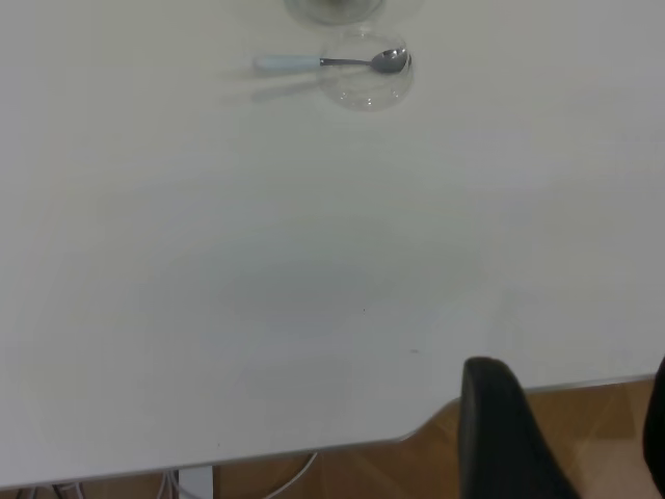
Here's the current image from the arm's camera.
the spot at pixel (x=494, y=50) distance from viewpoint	598 millimeters
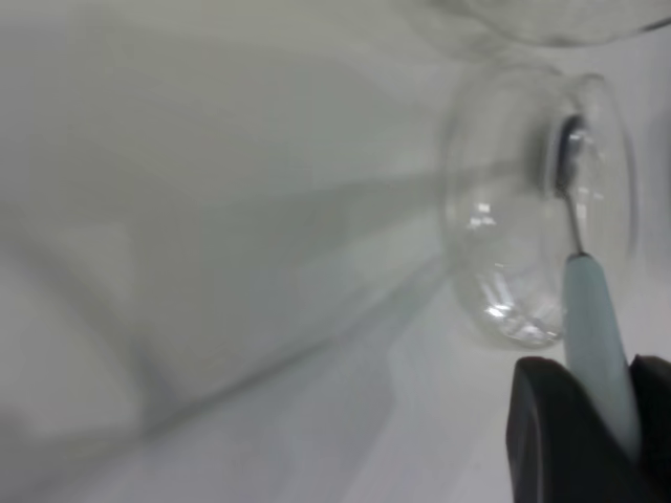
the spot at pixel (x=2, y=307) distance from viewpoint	97 millimeters
